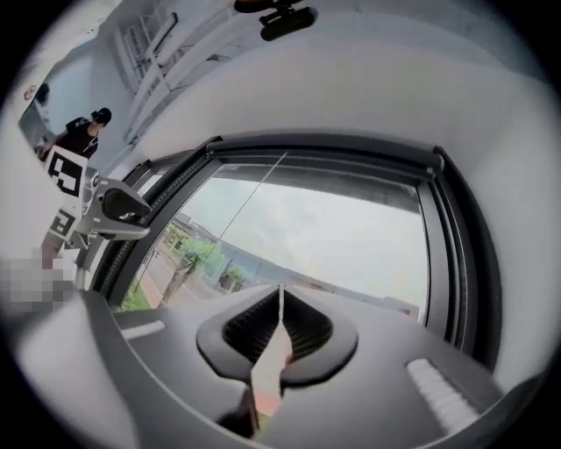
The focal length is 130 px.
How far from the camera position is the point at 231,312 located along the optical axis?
6.6cm

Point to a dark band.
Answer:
[324, 167]
